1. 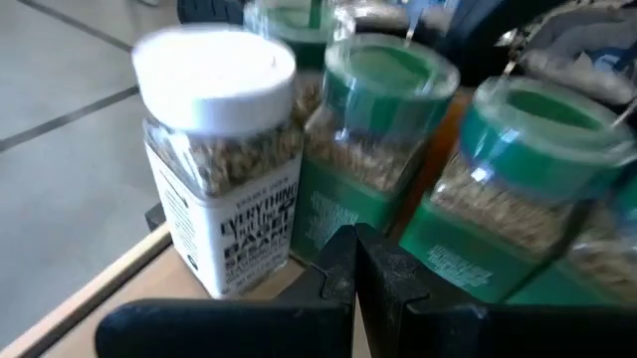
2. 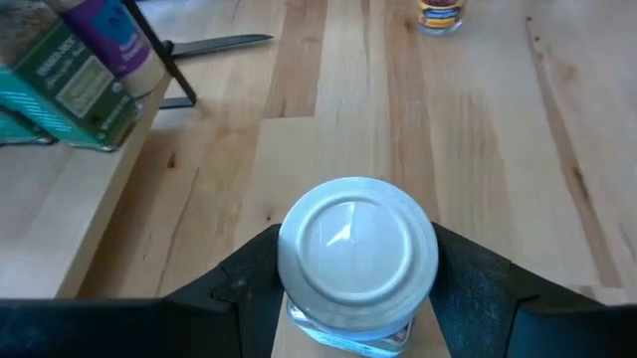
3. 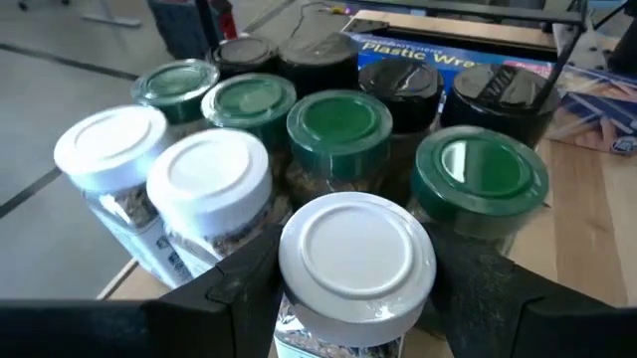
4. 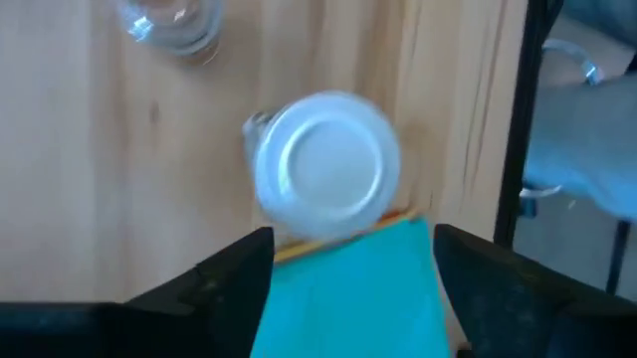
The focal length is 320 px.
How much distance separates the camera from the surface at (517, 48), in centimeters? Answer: About 23 centimeters
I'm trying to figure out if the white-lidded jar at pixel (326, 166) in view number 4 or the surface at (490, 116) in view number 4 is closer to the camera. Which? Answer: The white-lidded jar at pixel (326, 166) in view number 4
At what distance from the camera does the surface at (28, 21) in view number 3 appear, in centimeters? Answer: About 291 centimeters
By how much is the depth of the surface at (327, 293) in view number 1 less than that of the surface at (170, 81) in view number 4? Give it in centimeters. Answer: 12 centimeters
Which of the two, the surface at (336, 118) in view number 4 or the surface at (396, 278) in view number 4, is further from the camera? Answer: The surface at (396, 278) in view number 4
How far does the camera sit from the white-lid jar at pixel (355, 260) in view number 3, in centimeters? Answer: About 9 centimeters
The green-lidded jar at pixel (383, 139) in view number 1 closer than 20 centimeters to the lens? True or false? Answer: True
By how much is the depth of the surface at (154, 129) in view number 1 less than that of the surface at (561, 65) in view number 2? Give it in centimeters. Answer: 15 centimeters
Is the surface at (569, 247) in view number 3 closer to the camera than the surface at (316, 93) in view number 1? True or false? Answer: False
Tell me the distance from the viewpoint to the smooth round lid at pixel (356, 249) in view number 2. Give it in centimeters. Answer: About 9 centimeters
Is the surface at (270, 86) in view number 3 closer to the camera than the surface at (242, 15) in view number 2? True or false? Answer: True
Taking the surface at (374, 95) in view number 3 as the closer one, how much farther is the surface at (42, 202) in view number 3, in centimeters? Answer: About 126 centimeters
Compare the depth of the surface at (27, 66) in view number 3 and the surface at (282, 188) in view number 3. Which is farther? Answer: The surface at (27, 66) in view number 3
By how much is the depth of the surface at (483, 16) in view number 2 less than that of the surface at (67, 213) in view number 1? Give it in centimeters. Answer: 86 centimeters
